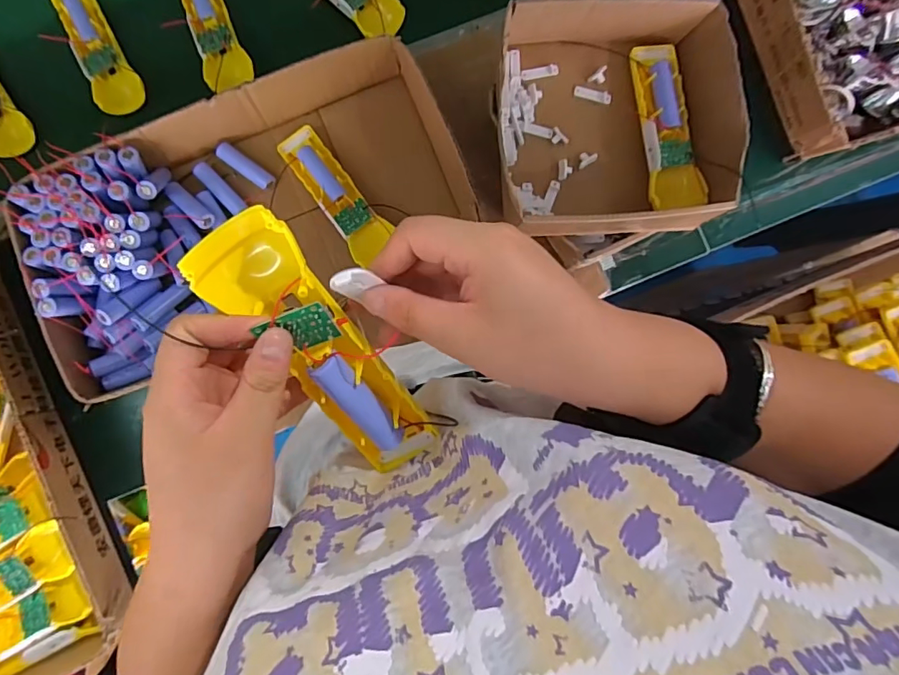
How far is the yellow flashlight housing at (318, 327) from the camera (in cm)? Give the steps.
Edges: (212, 231), (426, 445)
Real size: about 15.3 cm
Size in the image = sqrt((426 - 212)^2 + (445 - 231)^2) = 303 px
Focal length: about 500 px
Depth = focal length * real size / size in the image = 500 * 15.3 / 303 = 25.2 cm
